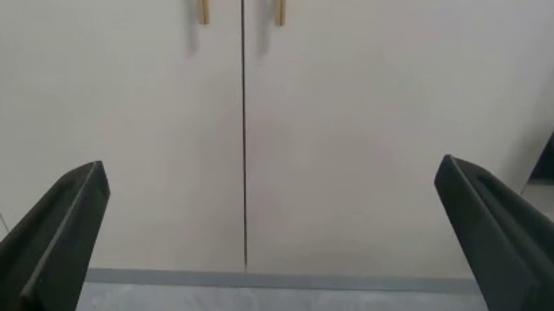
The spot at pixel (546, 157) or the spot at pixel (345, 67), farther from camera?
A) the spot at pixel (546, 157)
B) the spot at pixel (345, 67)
A
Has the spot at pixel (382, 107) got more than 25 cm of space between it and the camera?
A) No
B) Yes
B
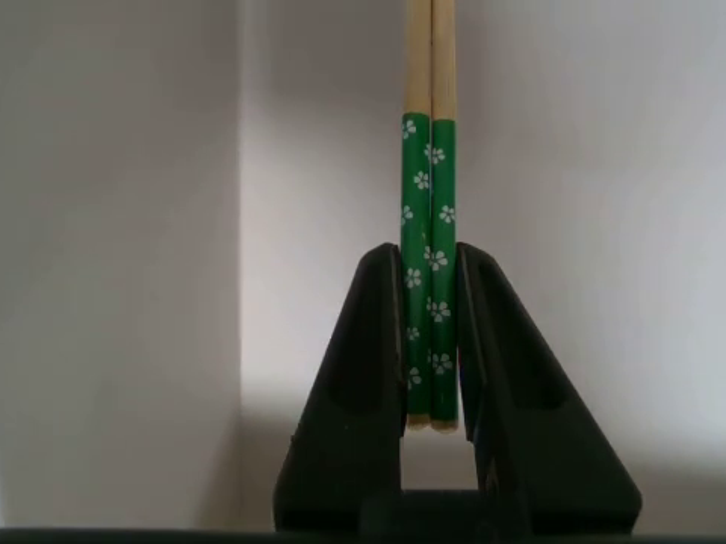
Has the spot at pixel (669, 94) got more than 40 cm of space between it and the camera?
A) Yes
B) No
B
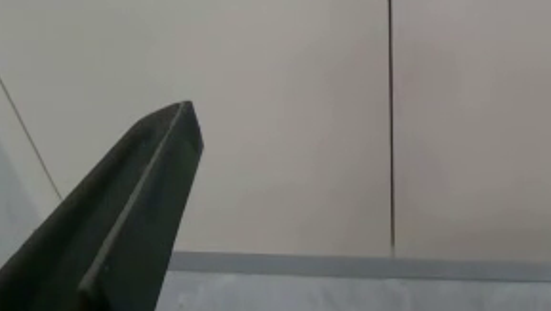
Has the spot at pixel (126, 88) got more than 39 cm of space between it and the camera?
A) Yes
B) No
A
